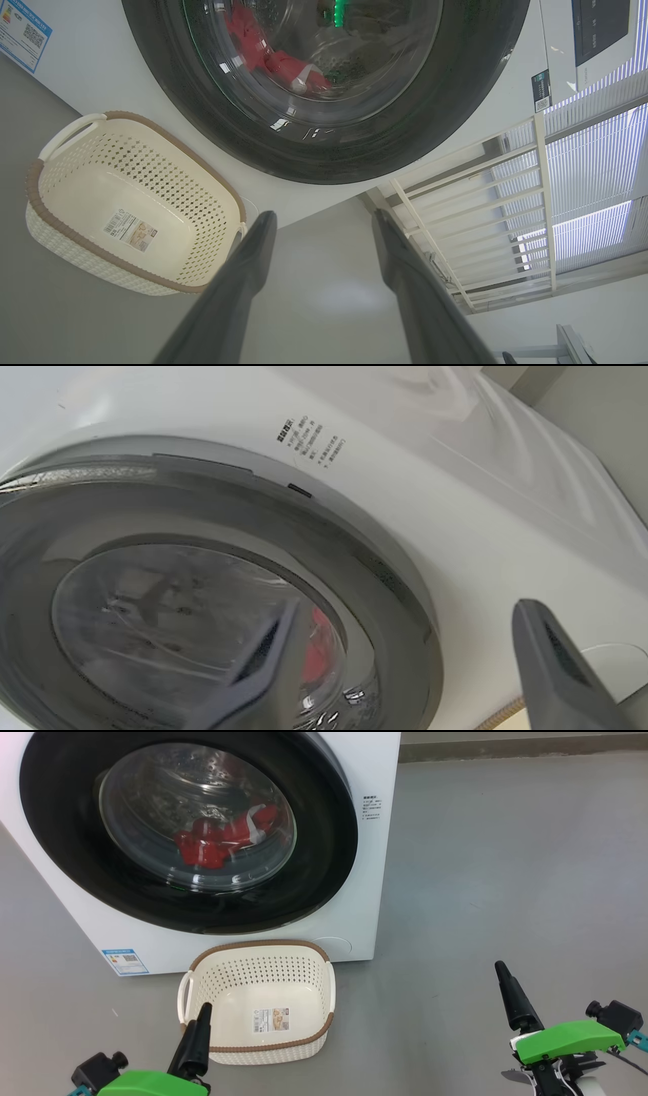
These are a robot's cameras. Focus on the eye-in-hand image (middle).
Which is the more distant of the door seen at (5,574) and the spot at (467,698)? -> The spot at (467,698) is further.
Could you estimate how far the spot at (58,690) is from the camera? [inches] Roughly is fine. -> The spot at (58,690) sits about 23 inches away.
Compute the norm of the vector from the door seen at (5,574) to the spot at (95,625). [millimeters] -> Looks like 115 millimeters.
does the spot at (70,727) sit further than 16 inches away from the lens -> Yes
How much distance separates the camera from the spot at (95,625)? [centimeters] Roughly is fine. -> Depth: 57 centimeters.
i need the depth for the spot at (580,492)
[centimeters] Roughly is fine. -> About 60 centimeters.
